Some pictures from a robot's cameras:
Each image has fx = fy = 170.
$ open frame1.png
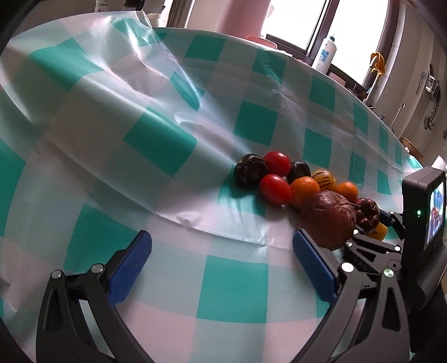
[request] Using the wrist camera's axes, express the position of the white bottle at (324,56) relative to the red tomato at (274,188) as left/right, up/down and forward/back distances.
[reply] Right 48.4 cm, then up 68.2 cm, then forward 41.5 cm
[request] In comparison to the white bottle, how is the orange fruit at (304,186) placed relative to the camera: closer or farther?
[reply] Closer
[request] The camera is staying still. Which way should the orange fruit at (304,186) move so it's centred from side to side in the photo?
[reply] Left
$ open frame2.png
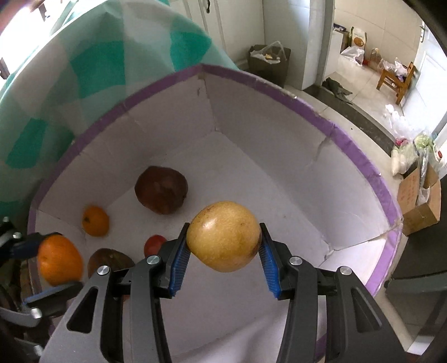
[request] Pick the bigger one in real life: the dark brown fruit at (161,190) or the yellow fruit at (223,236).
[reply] The dark brown fruit
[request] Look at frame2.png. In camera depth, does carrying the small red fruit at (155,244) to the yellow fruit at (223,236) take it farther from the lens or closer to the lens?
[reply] Closer
